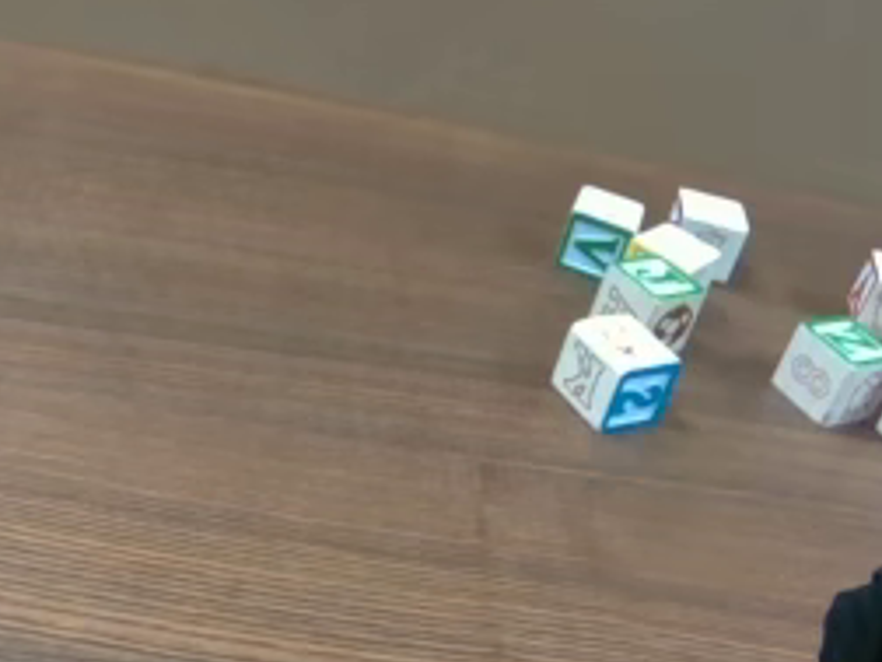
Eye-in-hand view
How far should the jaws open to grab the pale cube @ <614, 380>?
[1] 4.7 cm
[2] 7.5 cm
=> [1] 4.7 cm
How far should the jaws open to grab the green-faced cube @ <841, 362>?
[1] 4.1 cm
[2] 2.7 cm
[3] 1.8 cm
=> [1] 4.1 cm
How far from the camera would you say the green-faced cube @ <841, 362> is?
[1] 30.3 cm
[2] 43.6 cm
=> [2] 43.6 cm
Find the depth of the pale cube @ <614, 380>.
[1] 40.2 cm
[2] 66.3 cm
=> [1] 40.2 cm
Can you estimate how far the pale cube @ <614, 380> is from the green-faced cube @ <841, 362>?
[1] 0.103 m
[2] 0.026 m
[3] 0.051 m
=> [1] 0.103 m
